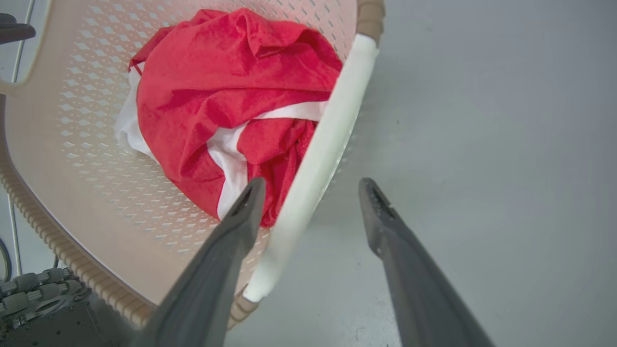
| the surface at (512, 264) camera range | 22.0cm. |
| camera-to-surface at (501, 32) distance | 22.9cm. |
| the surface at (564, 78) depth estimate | 21.4cm. |
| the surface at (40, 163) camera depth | 20.8cm. |
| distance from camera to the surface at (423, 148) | 25.0cm. |
